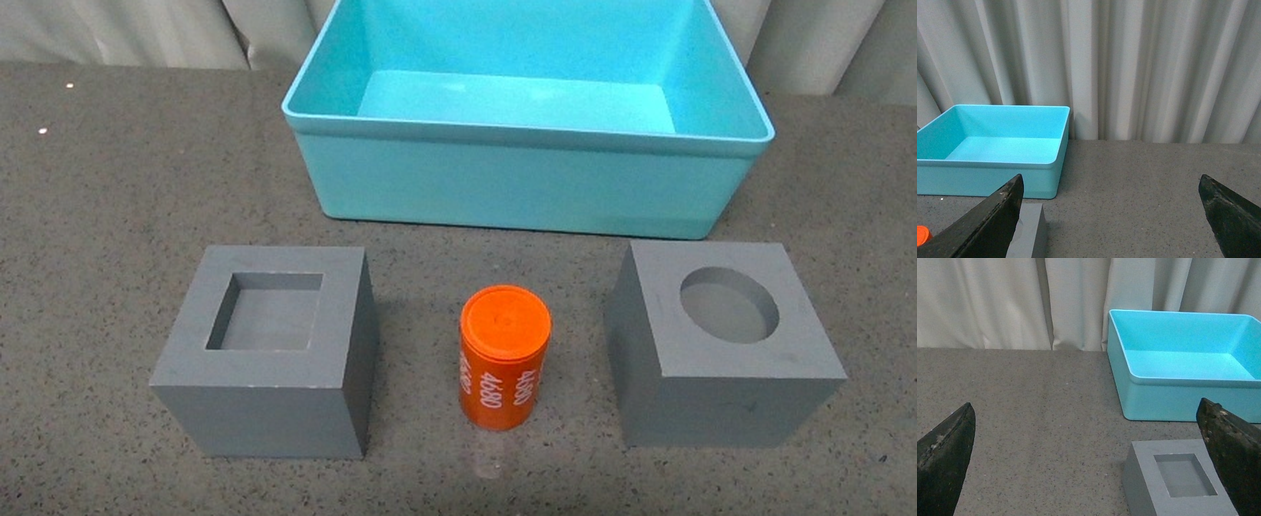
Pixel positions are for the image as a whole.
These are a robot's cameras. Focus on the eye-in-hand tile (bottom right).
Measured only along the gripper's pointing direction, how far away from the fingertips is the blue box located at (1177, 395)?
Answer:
24.7 cm more.
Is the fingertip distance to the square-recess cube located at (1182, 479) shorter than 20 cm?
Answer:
no
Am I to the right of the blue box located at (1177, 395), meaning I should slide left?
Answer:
no
